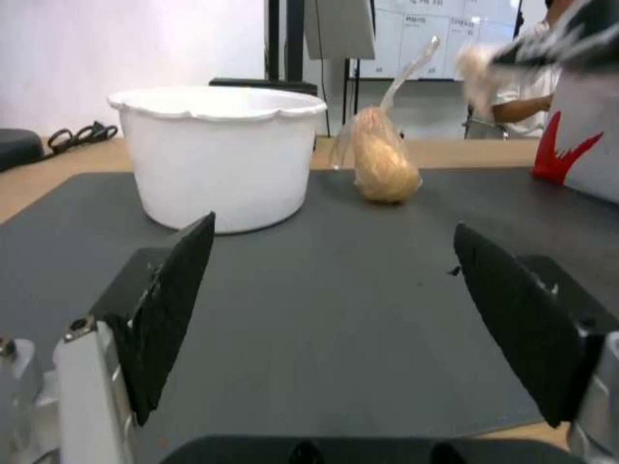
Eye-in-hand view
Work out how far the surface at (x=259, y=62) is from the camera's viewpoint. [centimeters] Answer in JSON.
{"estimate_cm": 68.4}
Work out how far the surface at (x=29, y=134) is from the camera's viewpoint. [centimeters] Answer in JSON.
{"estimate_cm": 50.9}
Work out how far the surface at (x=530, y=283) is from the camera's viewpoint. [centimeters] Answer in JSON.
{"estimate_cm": 8.4}
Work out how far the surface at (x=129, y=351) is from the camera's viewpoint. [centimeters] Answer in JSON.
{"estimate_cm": 7.8}
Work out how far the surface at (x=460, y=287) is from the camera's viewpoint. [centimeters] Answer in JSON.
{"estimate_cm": 25.2}
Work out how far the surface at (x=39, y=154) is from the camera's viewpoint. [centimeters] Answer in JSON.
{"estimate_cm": 50.2}
